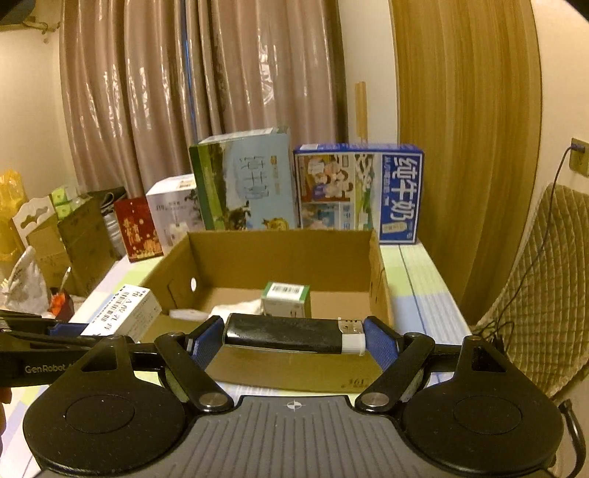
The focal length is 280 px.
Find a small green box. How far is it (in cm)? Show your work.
Position in the image: (281, 299)
Endpoints: (261, 298), (310, 301)
Apparent size = √((310 − 261)² + (301 − 298)²) = 49 px
Physical size ≈ 5.9 cm
Depth = focal length × physical size / apparent size = 280 × 5.9 / 49 = 33.7 cm
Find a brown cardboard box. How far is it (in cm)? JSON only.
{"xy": [76, 241], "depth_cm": 97.3}
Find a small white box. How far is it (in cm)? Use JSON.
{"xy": [131, 311], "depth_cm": 19.4}
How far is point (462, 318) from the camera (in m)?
0.400
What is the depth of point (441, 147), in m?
0.583
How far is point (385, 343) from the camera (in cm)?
10.9
